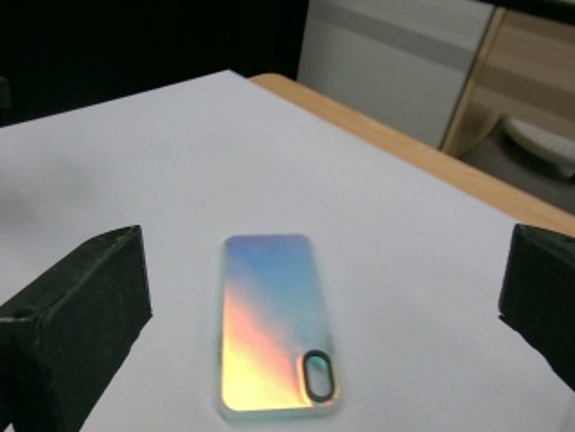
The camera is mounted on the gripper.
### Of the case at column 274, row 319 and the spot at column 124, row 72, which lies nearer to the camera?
The case at column 274, row 319.

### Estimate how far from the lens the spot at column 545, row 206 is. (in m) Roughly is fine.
~0.45 m.

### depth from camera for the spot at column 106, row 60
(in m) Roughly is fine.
~1.21 m.

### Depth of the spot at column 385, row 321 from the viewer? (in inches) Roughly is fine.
~11 in.

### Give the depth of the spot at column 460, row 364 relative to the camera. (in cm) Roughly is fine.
~26 cm.

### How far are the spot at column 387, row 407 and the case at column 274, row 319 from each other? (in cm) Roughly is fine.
~9 cm.

